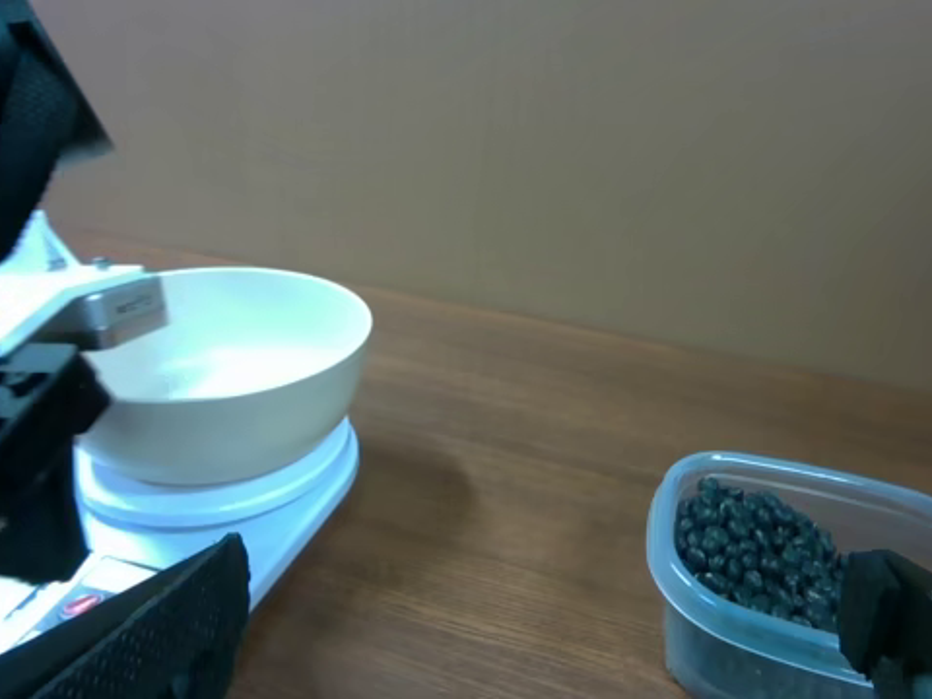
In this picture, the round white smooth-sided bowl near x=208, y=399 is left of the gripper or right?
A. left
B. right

A. left

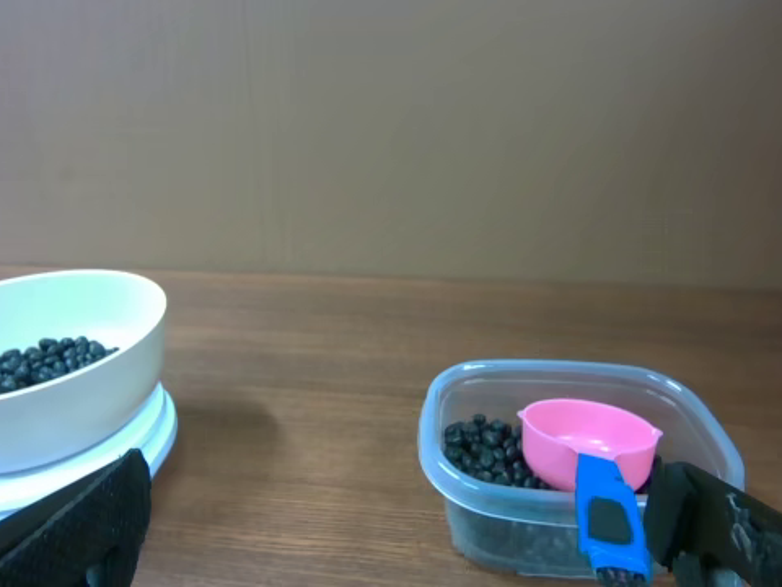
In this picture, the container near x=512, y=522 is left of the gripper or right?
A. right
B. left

A. right

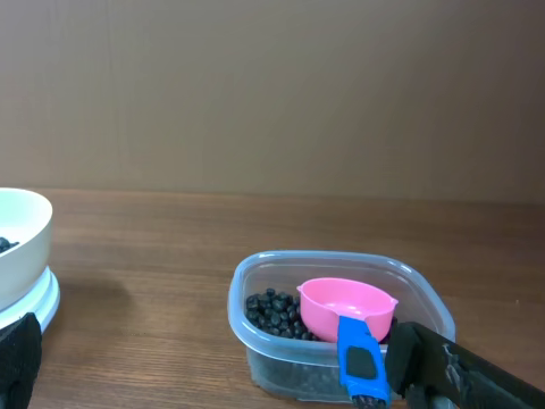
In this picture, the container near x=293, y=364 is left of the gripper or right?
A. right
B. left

A. right

